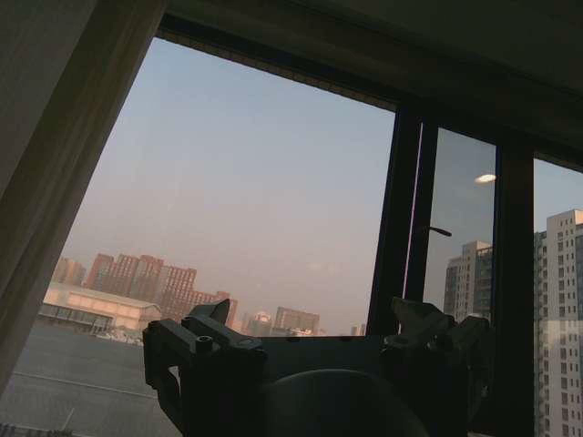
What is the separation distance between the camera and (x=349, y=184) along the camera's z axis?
1.550m

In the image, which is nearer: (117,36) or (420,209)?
(117,36)

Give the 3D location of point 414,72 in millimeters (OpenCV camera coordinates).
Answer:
(534, -671, 1574)

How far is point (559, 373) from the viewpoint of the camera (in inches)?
58.43

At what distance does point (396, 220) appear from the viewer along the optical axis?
1535mm

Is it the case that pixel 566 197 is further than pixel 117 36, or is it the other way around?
pixel 566 197

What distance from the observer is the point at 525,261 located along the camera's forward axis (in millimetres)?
1583

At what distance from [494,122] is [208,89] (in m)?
1.358

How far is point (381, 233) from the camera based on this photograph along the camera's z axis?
1521 mm

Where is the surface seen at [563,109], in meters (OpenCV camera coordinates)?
(1.270, -0.537, 1.665)

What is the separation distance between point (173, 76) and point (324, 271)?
3.414 feet

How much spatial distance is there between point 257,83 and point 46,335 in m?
1.266

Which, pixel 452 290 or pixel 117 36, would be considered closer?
pixel 117 36

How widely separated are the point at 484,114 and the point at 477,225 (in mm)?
538

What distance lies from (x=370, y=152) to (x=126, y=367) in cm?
128.5

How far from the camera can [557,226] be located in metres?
1.669

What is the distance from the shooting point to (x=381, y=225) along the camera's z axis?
1530 mm

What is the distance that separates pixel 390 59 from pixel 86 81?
120.8cm

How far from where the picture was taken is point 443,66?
1609 millimetres

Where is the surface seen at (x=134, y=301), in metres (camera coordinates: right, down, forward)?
(-0.555, 0.273, 1.243)

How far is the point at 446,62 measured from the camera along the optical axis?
5.314ft
